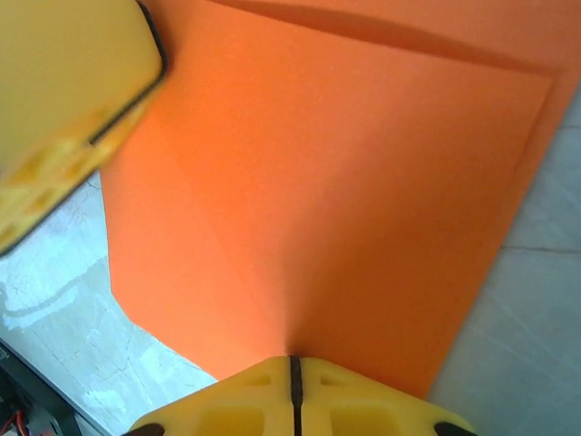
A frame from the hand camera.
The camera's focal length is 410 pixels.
[INFO] farthest of the spot at (228, 126) and the spot at (172, 396): The spot at (172, 396)
[INFO] camera-to-spot at (224, 245) distance: 0.09 m
[INFO] estimated depth of the spot at (437, 239): 0.06 m
[INFO] the spot at (266, 51) vs the spot at (106, 227) closest: The spot at (266, 51)
[INFO] the spot at (330, 75) distance from lens: 0.06 m
[INFO] est. distance the spot at (228, 126) to the spot at (437, 239): 0.04 m
[INFO] straight-line distance the spot at (172, 396) to the spot at (266, 51): 0.12 m
